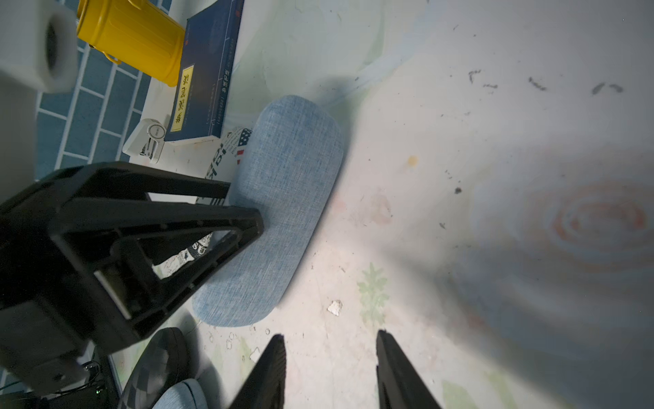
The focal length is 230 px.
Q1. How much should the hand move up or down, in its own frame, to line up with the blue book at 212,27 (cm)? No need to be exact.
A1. 16 cm up

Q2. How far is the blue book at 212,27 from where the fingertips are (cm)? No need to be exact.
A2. 40 cm

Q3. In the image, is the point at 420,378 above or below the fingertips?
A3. below

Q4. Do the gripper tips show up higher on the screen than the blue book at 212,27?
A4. no

